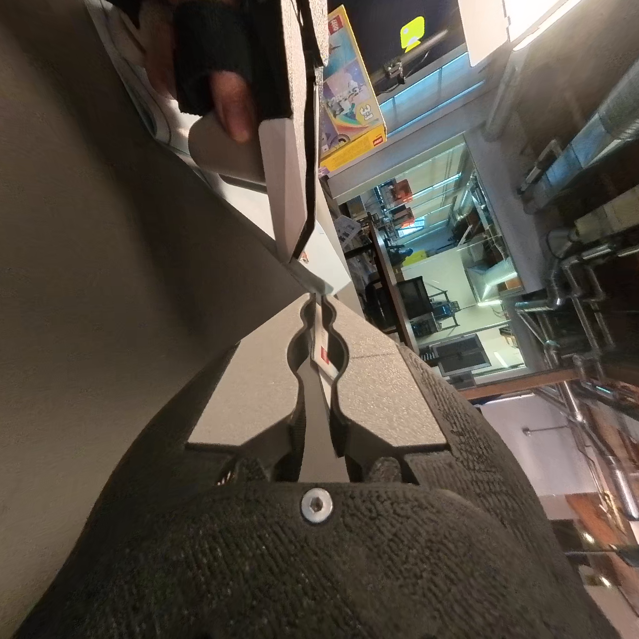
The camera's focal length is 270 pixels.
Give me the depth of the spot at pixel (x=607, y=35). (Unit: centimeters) 245.7
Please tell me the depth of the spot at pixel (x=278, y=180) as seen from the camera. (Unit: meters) 0.124
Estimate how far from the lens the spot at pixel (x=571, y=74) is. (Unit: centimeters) 295.0
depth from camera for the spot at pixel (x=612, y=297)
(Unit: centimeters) 349.1
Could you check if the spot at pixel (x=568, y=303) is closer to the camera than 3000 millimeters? no
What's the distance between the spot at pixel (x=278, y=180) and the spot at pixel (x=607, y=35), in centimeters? 435.7
